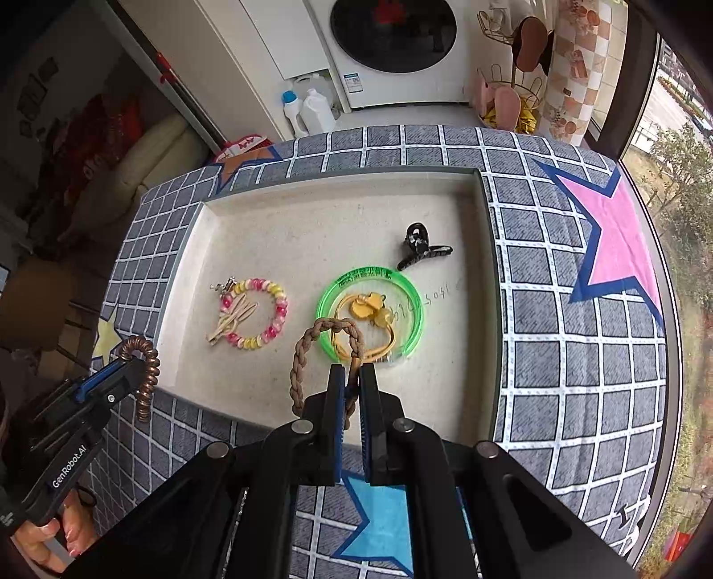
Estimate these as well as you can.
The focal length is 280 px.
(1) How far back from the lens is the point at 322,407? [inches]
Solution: About 3.5 in.
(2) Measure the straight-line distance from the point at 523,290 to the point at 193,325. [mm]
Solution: Just about 304 mm.
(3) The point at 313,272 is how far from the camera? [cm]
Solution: The point at 313,272 sits about 22.9 cm away.
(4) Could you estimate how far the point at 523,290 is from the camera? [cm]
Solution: It's roughly 17.9 cm from the lens.
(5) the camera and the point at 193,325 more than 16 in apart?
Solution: No.
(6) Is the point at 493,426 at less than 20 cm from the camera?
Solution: Yes.
